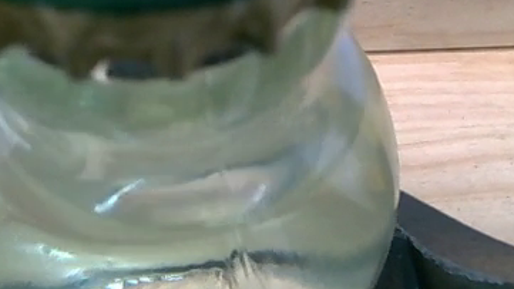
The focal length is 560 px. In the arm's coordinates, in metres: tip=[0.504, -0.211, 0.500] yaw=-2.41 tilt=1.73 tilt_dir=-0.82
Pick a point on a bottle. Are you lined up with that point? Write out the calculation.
Bottle: at (244, 238)
Going straight down, the gripper lands at: (166, 253)
Offset right in the image: about 0.007 m
Offset up in the image: about -0.055 m (measured parallel to the ground, though from here the point appears above the landing spot)
Image right, in the arm's axes = (cos(yaw), sin(yaw)) = (cos(-2.41), sin(-2.41)) = (-0.744, -0.668)
Image up, in the arm's axes = (-sin(yaw), cos(yaw)) = (0.668, -0.744)
Move = offset right * image right + offset up * image up = 0.007 * (-0.744, -0.668) + (-0.055) * (0.668, -0.744) = (-0.042, 0.036) m
Target = tip + move = (0.504, -0.211) + (-0.042, 0.036) = (0.462, -0.175) m
Distance to move = sqrt((-0.042)^2 + 0.036^2) = 0.055 m
Lined up (within 0.02 m)? 0.055 >= 0.02, so no
